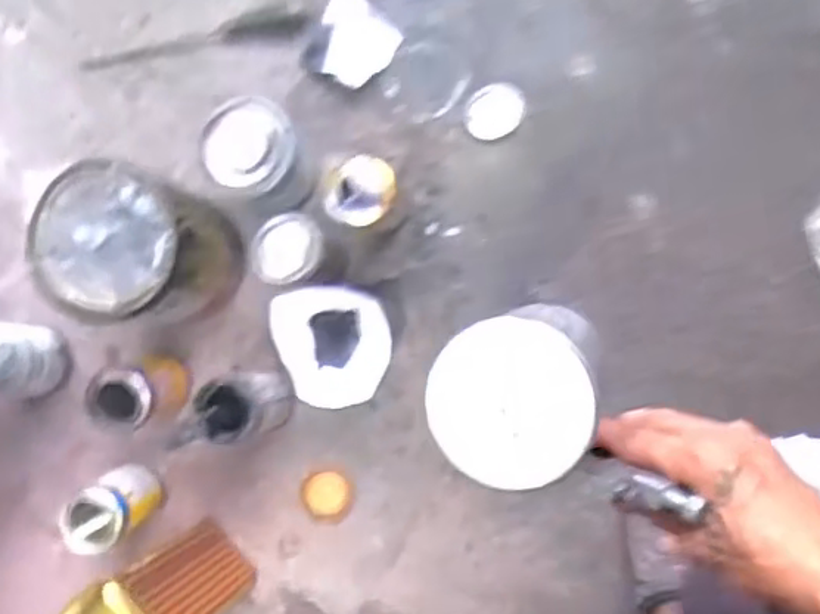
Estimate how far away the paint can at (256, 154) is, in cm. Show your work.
Opposite edges: (260, 95), (260, 213)
Physical size ≈ 13.6 cm
Apparent size = 213 - 95 = 118 px
Focal length ≈ 840 px
Depth = focal length · physical size / apparent size = 840 · 13.6 / 118 = 96.8 cm
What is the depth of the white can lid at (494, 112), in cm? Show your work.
Opposite edges: (463, 112), (526, 112)
Physical size ≈ 7.4 cm
Apparent size = 526 - 463 = 63 px
Depth = focal length · physical size / apparent size = 840 · 7.4 / 63 = 98.7 cm
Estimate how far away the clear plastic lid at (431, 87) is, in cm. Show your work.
Opposite edges: (380, 80), (471, 80)
Physical size ≈ 10.9 cm
Apparent size = 471 - 380 = 91 px
Depth = focal length · physical size / apparent size = 840 · 10.9 / 91 = 100.6 cm
